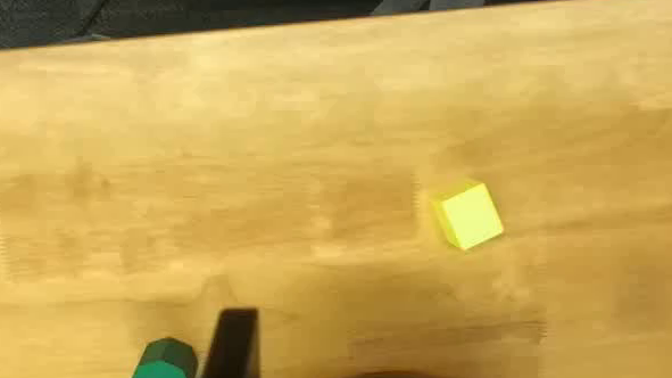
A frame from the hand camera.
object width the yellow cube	0.035 m
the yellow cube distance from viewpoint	0.520 m
